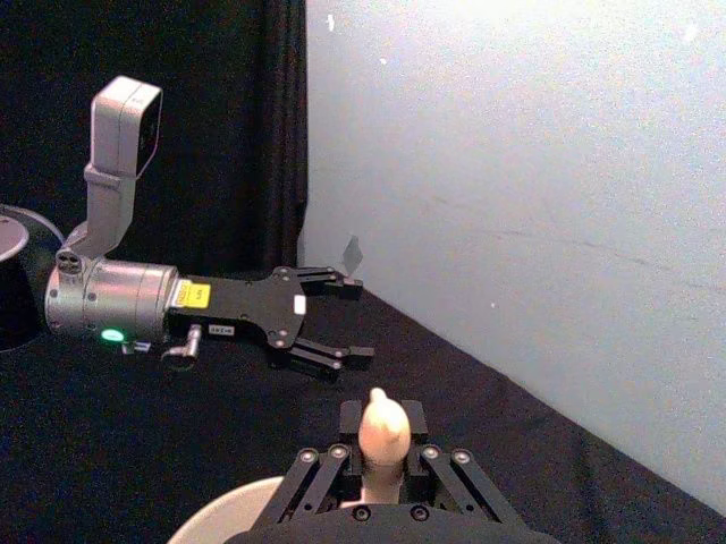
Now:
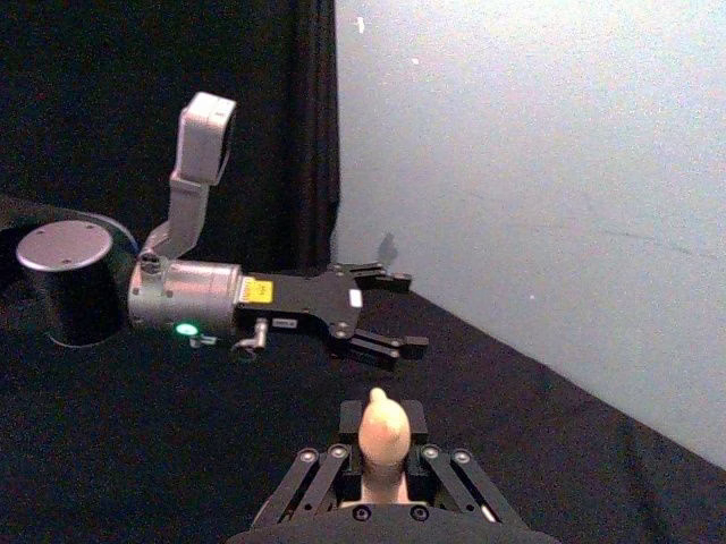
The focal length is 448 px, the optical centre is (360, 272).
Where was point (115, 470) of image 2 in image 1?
[31, 488]
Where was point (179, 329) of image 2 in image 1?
[105, 335]
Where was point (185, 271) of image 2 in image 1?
[112, 272]
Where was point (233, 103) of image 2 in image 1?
[157, 90]
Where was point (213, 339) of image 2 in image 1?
[147, 345]
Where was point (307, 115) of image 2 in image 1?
[275, 112]
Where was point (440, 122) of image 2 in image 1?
[406, 124]
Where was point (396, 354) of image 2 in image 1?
[339, 365]
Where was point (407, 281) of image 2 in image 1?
[358, 287]
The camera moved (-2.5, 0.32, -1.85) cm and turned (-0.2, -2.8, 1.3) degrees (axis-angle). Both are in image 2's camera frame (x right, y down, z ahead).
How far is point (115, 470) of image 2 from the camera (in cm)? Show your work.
Same point in image 1: (31, 488)
Lens distortion: small
Corrected for the turn = (31, 488) rotated by (0.2, 2.8, -1.3) degrees = (69, 486)
Disparity in x = 69 − 115 = -46 px
Pixels from centre = 69 − 360 = -291 px
Depth = (focal length × move right − pixels from centre × move ahead) ÷ disparity = (448 × (-2.5) − (-291) × (-1.85)) ÷ (-46) = (-1120 − 538.35) ÷ (-46) = -1658.35 ÷ (-46) = 36.1 cm
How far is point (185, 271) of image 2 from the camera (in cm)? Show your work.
Same point in image 1: (112, 272)
Lens distortion: small
Corrected for the turn = (112, 272) rotated by (0.2, 2.8, -1.3) degrees = (140, 276)
Disparity in x = 140 − 185 = -45 px
Pixels from centre = 140 − 360 = -220 px
Depth = (focal length × move right − pixels from centre × move ahead) ÷ disparity = (448 × (-2.5) − (-220) × (-1.85)) ÷ (-45) = (-1120 − 407) ÷ (-45) = -1527 ÷ (-45) = 33.9 cm
